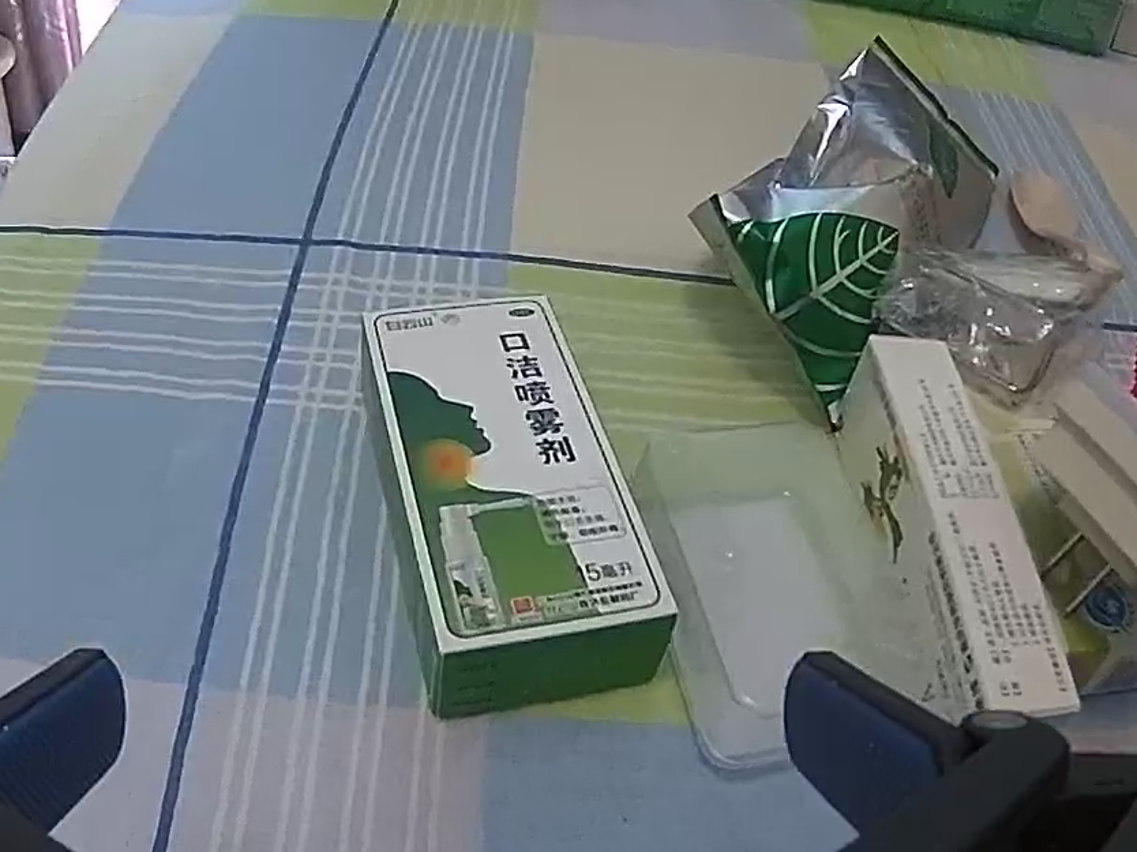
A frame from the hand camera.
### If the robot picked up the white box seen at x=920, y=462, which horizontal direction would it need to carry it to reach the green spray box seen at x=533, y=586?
left

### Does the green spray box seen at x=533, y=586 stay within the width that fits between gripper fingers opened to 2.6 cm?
No

